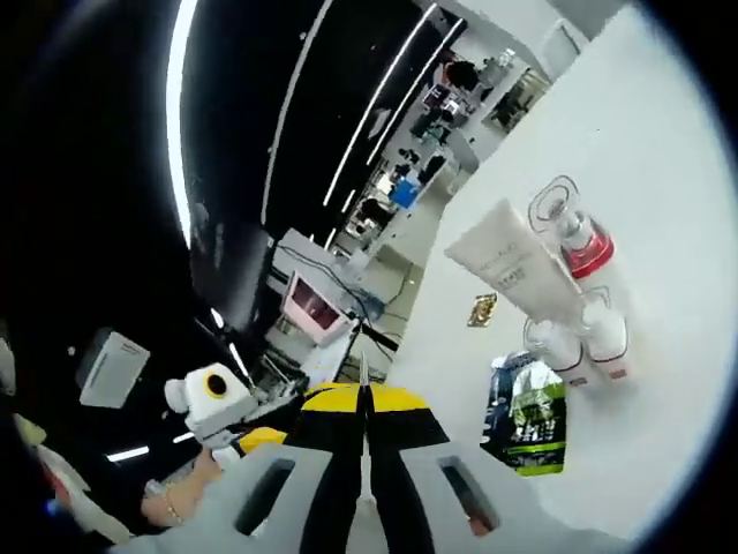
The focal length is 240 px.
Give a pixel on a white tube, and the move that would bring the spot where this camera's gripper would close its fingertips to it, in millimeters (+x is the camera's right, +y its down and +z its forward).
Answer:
(507,259), offset (82, -68, 13)

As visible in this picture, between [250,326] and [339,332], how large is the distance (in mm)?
390

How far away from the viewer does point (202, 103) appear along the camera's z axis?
4.691 feet

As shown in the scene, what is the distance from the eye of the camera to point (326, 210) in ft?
18.44

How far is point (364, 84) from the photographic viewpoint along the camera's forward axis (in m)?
3.38

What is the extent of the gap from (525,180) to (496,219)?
0.51 metres

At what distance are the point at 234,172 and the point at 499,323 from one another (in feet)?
10.41

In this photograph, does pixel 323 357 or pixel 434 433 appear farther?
pixel 323 357

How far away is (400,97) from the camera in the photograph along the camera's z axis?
456.0 centimetres

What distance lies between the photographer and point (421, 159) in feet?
16.59

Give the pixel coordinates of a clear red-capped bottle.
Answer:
(572, 230)

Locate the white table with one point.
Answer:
(646, 230)

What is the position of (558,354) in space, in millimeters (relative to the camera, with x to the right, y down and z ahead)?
(123, 49, 113)

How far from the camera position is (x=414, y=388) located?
45.4 cm

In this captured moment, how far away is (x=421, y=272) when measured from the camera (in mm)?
3495

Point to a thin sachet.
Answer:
(361, 375)

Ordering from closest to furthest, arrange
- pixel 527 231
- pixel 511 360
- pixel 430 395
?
pixel 527 231, pixel 511 360, pixel 430 395

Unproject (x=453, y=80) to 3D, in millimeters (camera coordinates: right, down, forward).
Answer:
(1530, -3434, 2989)

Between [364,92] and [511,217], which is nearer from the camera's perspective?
[511,217]

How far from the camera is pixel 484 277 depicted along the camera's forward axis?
15.9cm

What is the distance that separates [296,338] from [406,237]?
366.4 centimetres
